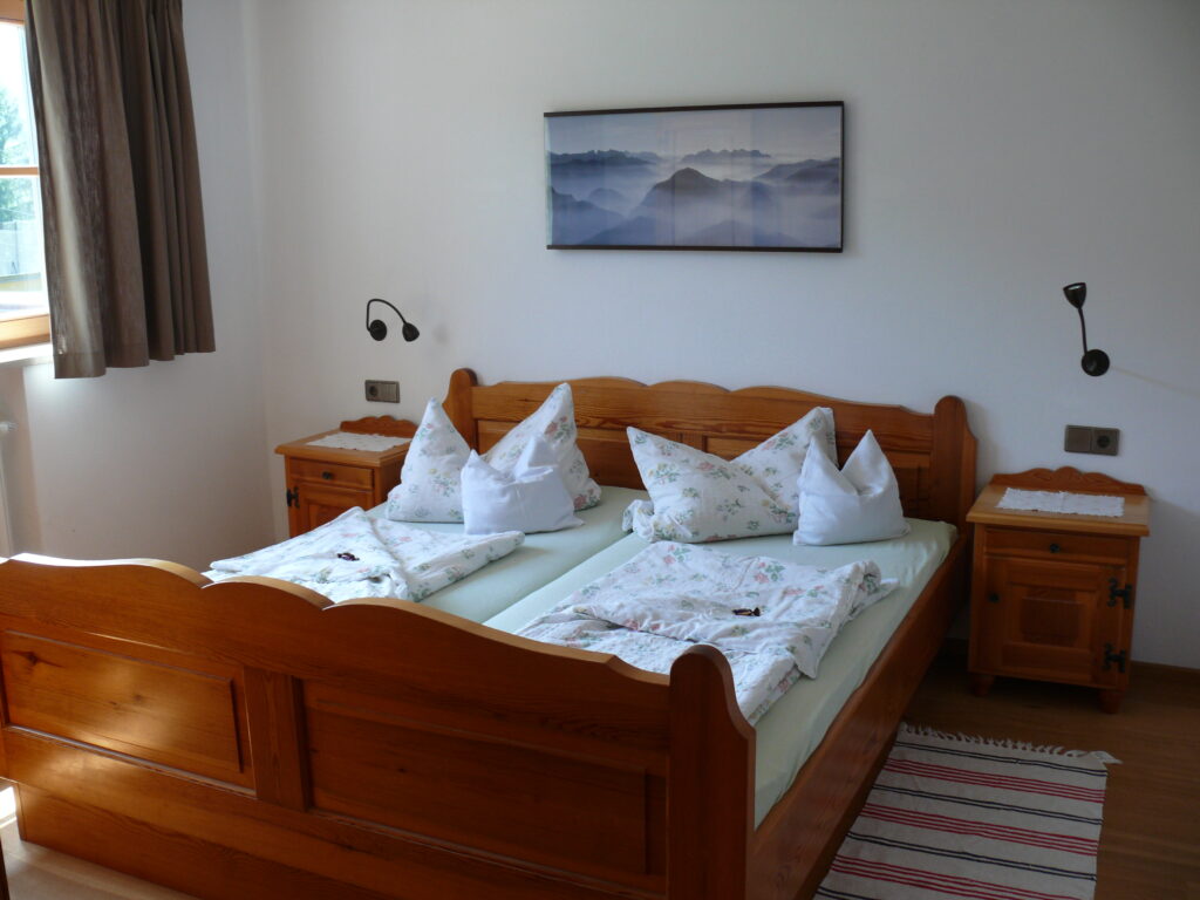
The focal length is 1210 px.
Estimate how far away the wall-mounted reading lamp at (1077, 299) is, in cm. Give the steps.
Opposite edges: (1075, 282), (1098, 377)
True size ≈ 27.9 cm
Apparent size = √((1098 - 1075)² + (377 - 282)²) = 98 px
Depth = focal length × true size / apparent size = 1210 × 27.9 / 98 = 344.5 cm
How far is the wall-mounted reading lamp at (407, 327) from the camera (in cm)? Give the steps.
Opposite edges: (366, 329), (419, 329)
True size ≈ 19.8 cm
Apparent size = 419 - 366 = 53 px
Depth = focal length × true size / apparent size = 1210 × 19.8 / 53 = 452.0 cm
